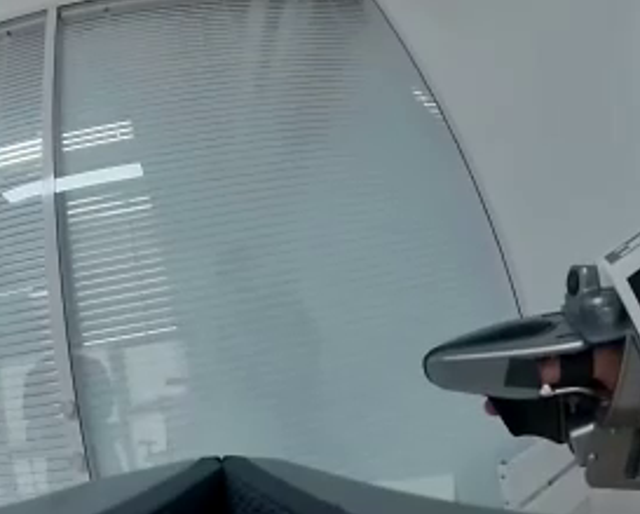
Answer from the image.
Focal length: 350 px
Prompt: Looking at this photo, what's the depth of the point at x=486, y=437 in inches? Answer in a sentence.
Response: The depth of the point at x=486, y=437 is 30.7 in.

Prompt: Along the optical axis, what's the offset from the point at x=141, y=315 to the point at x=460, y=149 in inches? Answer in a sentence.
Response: The distance from the camera to the point at x=460, y=149 minus the distance to the point at x=141, y=315 comes out to 14.8 in.

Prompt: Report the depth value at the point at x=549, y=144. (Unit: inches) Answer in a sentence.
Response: The point at x=549, y=144 lies at roughly 44.0 in from the camera.

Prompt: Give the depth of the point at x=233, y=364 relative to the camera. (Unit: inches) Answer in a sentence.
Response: From the viewpoint of this photo, the point at x=233, y=364 is 26.4 in away.

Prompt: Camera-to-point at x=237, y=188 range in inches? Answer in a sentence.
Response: The camera is separated from the point at x=237, y=188 by 31.2 in.

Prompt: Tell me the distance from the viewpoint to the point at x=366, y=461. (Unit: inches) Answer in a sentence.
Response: Relative to the camera, the point at x=366, y=461 sits at a depth of 27.0 in.

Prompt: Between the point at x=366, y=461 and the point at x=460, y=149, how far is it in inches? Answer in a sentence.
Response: The estimated distance from the point at x=366, y=461 to the point at x=460, y=149 is 33.8 in.

